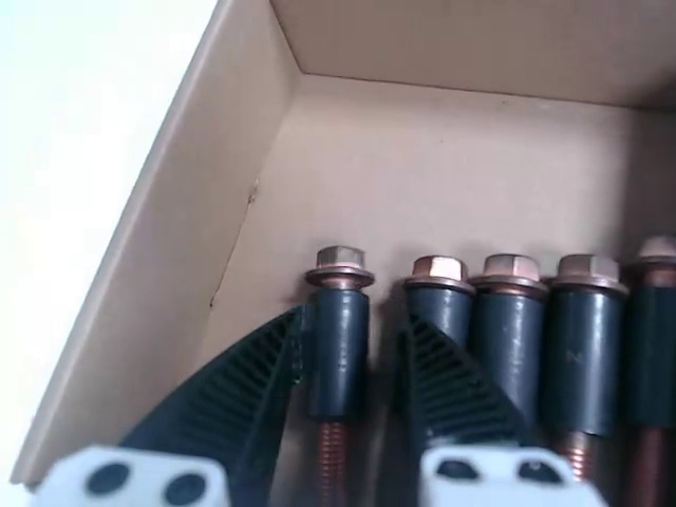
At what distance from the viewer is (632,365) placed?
0.126m

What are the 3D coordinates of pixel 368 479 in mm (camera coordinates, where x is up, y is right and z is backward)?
(-67, 10, -137)

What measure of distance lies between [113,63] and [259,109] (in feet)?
0.293

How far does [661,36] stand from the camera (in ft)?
0.449

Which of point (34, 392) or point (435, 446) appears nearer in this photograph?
point (435, 446)

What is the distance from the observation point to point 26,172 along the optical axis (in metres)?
0.200

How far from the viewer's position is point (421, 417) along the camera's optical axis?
0.294 ft

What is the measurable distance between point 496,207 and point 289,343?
0.082 metres

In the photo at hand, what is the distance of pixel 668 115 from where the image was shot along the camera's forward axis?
15.8 cm

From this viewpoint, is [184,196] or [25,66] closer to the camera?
[184,196]

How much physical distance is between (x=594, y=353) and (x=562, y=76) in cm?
9.1

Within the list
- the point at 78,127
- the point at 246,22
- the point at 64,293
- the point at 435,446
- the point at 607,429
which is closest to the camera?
the point at 435,446

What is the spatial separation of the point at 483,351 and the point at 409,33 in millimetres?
105

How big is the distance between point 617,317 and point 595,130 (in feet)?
0.218

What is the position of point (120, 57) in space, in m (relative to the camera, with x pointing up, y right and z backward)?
(0.083, -0.094, -0.212)

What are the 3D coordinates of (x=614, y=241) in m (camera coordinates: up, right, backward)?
(0.001, 0.085, -0.145)

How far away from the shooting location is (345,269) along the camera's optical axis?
132mm

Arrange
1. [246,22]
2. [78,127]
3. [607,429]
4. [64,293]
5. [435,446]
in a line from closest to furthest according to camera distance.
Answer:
[435,446]
[607,429]
[246,22]
[64,293]
[78,127]

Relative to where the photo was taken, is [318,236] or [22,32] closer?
[318,236]

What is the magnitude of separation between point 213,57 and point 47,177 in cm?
10.5

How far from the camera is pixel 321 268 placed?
0.437 ft

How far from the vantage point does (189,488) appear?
0.241 feet

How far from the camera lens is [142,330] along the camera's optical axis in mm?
131
